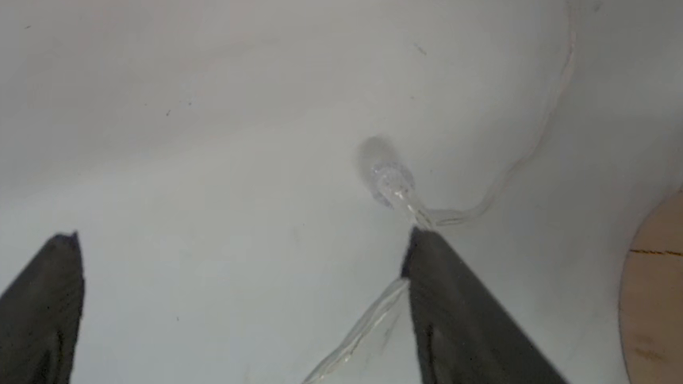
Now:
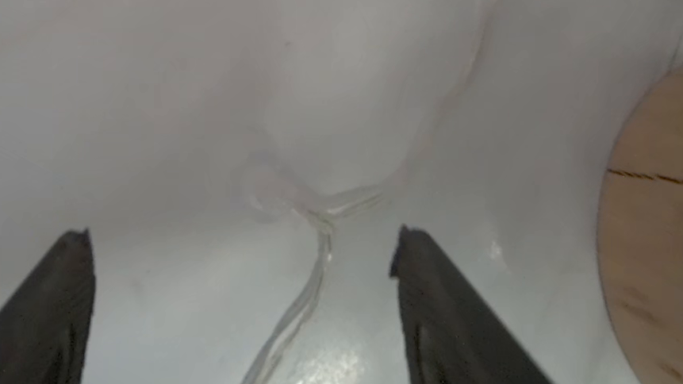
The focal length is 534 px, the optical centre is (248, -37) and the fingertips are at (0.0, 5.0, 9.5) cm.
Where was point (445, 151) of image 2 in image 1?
[512, 202]
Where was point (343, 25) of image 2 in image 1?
[450, 96]
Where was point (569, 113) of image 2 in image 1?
[603, 200]
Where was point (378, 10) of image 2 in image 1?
[475, 91]
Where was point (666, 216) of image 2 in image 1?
[671, 278]
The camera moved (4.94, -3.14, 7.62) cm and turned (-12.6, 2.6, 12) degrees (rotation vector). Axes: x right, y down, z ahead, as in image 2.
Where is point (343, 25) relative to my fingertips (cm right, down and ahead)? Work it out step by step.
In image 1: (450, 96)
Lens distortion: small, but non-square pixels can throw off triangulation
Depth by eye: about 14.6 cm
Right of the camera = (x - centre x) * depth / focal length = (343 - 248) * 14.6 / 534 = 2.6 cm
Down from the camera = (y - centre y) * depth / focal length = (25 - (-37)) * 14.6 / 534 = 1.7 cm
From the fingertips = (right, down, depth) - fingertips = (2.6, 1.7, 14.6) - (0.0, 5.0, 9.5) = (2.6, -3.3, 5.1) cm
Would closing now pinch that exact spot? no
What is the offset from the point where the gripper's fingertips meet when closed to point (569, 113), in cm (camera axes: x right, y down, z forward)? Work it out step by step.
In image 1: (603, 200)
Lens distortion: small, but non-square pixels can throw off triangulation
Depth by eye: about 15.5 cm
Right of the camera: about 9.3 cm
Down from the camera: about 4.1 cm
From the fingertips = (right, down, depth) - fingertips = (9.3, 4.1, 15.5) - (0.0, 5.0, 9.5) = (9.3, -0.9, 6.0) cm
Would closing now pinch that exact spot? no
